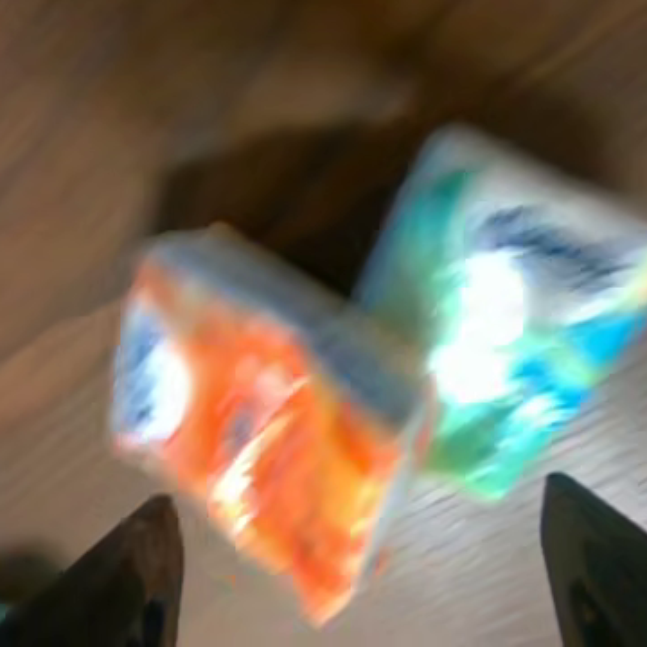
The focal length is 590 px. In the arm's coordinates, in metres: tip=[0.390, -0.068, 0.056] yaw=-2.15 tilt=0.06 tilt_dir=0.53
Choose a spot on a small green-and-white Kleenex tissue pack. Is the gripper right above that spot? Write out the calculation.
Small green-and-white Kleenex tissue pack: pixel (523, 272)
Where the gripper would land: (348, 485)
Gap right in the image ≈ 0.032 m
Gap up in the image ≈ 0.034 m
Image right, in the arm's axes = (cos(yaw), sin(yaw)) = (cos(-2.15), sin(-2.15)) = (-0.547, -0.837)
Image up, in the arm's axes = (-sin(yaw), cos(yaw)) = (0.837, -0.547)
Move = gap right × image right + gap up × image up = 0.032 × (-0.547, -0.837) + 0.034 × (0.837, -0.547) = (0.011, -0.045) m
New position = tip + move = (0.390, -0.068) + (0.011, -0.045) = (0.401, -0.113) m
Distance to move = √(0.011² + (-0.045)²) = 0.046 m
Lined up (within 0.02 m)? 0.046 ≥ 0.02, so no
